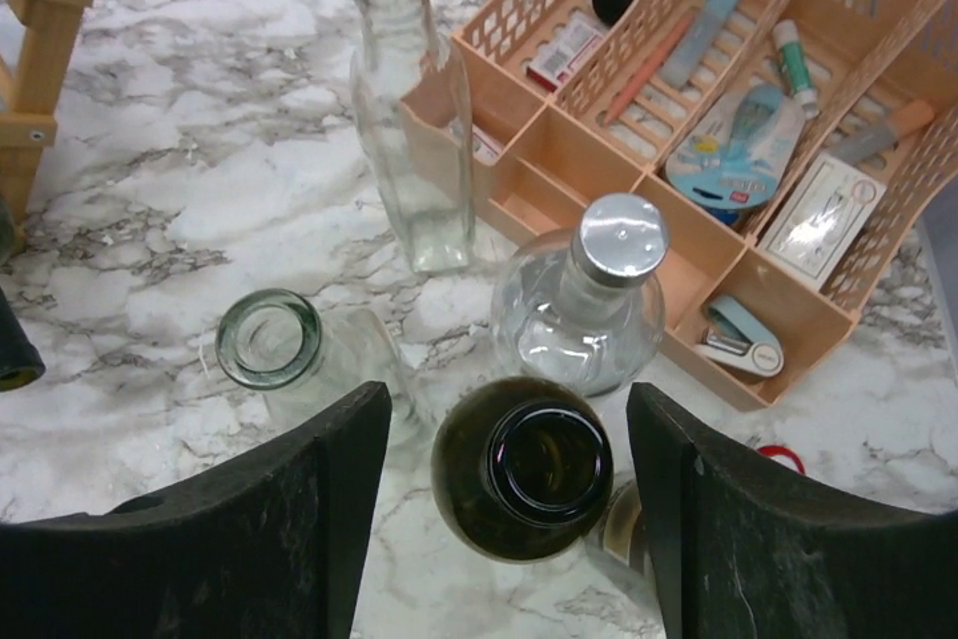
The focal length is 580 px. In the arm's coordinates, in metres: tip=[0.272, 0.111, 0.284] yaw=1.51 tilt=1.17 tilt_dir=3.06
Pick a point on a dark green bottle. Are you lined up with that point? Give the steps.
Dark green bottle: pixel (4, 362)
Going straight down, the gripper lands at: (505, 464)
Offset right in the image ≈ -0.278 m
Offset up in the image ≈ 0.048 m
Image right, in the arm's axes = (cos(yaw), sin(yaw)) = (cos(1.51), sin(1.51)) = (0.061, 0.998)
Image up, in the arm's axes = (-sin(yaw), cos(yaw)) = (-0.998, 0.061)
Move = offset right × image right + offset up × image up = -0.278 × (0.061, 0.998) + 0.048 × (-0.998, 0.061) = (-0.065, -0.275) m
Goal = tip + move = (0.272, 0.111) + (-0.065, -0.275) = (0.207, -0.164) m
Length of the move = √((-0.065)² + (-0.275)²) = 0.283 m
Lined up (within 0.02 m)? 0.283 ≥ 0.02, so no
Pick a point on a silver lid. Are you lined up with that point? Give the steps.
Silver lid: pixel (620, 242)
Going straight down, the gripper lands at: (505, 464)
Offset right in the image ≈ 0.038 m
Offset up in the image ≈ 0.060 m
Image right, in the arm's axes = (cos(yaw), sin(yaw)) = (cos(1.51), sin(1.51)) = (0.061, 0.998)
Image up, in the arm's axes = (-sin(yaw), cos(yaw)) = (-0.998, 0.061)
Move = offset right × image right + offset up × image up = 0.038 × (0.061, 0.998) + 0.060 × (-0.998, 0.061) = (-0.058, 0.042) m
Goal = tip + move = (0.272, 0.111) + (-0.058, 0.042) = (0.214, 0.153) m
Length of the move = √((-0.058)² + 0.042²) = 0.072 m
Lined up (within 0.02 m)? 0.072 ≥ 0.02, so no
